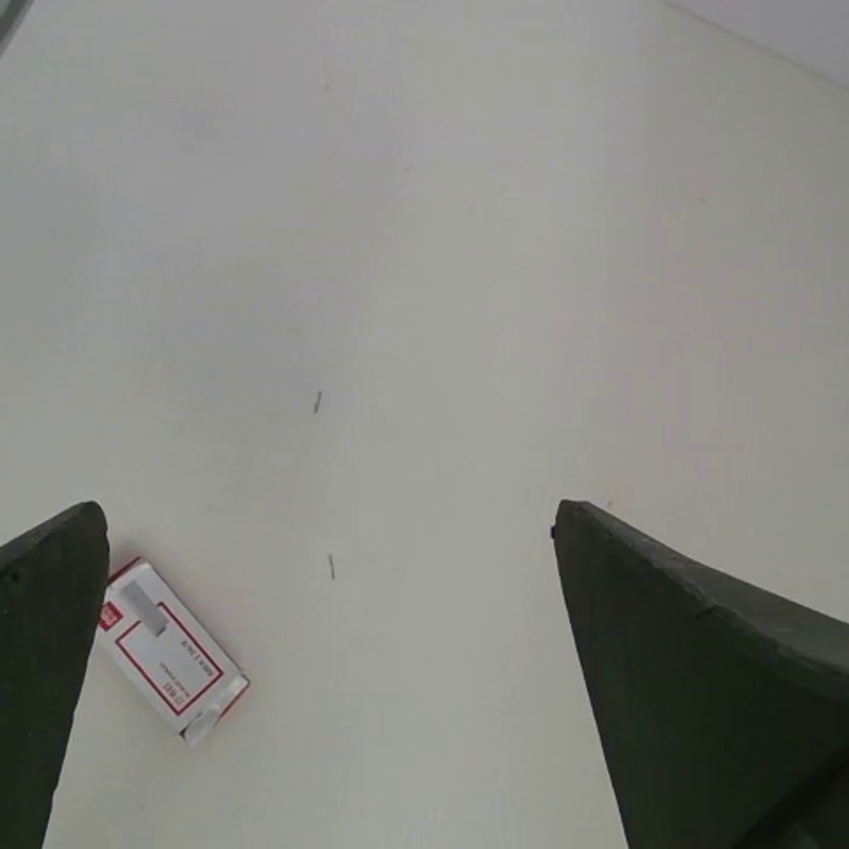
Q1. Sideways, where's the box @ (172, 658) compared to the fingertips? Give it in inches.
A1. left 3 inches

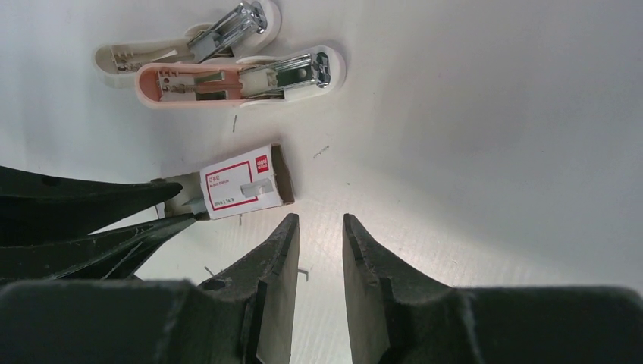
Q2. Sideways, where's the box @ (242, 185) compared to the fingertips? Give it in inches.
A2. left 2 inches

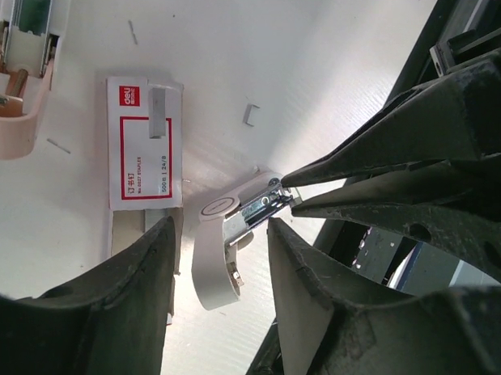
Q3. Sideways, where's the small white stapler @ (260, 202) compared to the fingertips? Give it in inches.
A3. right 1 inch

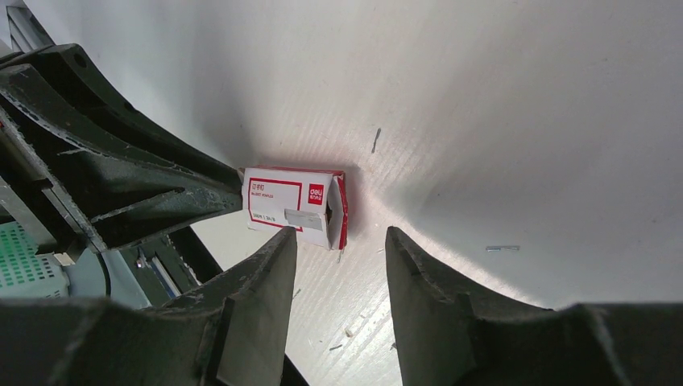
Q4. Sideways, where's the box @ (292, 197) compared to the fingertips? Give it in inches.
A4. left 1 inch

